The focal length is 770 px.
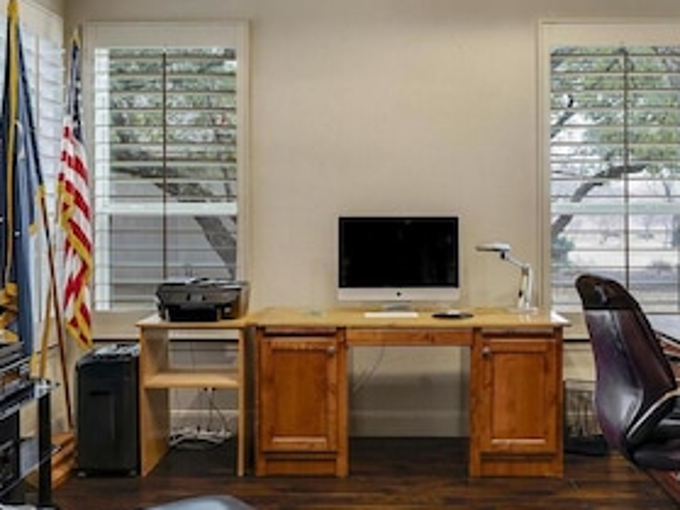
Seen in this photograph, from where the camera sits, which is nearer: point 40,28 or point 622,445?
point 622,445

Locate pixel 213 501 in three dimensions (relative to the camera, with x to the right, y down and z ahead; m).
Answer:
(-0.40, 0.78, 2.55)

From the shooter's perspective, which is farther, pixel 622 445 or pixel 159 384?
pixel 159 384

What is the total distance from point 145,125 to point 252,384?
5.58 ft

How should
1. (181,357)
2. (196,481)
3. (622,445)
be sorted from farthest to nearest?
(181,357)
(196,481)
(622,445)

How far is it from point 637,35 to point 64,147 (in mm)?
3254

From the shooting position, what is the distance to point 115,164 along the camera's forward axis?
4756 mm

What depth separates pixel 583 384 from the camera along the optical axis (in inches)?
180

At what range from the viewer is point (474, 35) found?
4.52 meters

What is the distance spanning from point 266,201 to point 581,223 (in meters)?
1.89

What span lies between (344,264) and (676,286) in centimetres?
197

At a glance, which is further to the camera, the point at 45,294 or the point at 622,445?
the point at 45,294

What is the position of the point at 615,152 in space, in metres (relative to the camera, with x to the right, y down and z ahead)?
(1.64, -0.61, 4.46)

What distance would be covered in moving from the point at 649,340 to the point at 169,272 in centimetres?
301

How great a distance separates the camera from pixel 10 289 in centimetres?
345

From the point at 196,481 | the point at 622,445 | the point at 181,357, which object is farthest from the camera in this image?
the point at 181,357

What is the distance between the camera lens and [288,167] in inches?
184

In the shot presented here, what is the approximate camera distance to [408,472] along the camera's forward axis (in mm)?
4087

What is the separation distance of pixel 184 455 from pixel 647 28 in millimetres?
3639

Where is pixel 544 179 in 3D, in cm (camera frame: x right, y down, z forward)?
(122, -45, 450)

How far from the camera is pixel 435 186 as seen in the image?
15.1 feet

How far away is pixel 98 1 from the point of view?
4.72 m

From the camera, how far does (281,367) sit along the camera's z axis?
4.07 metres
